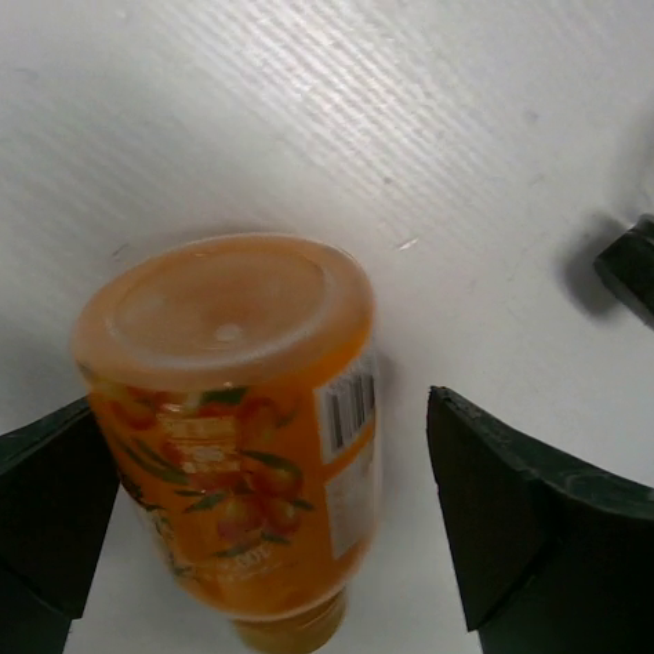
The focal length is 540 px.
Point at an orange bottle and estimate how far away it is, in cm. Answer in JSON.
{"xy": [238, 427], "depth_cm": 10.0}
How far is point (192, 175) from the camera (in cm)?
14.5
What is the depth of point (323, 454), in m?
0.108
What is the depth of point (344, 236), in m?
0.154
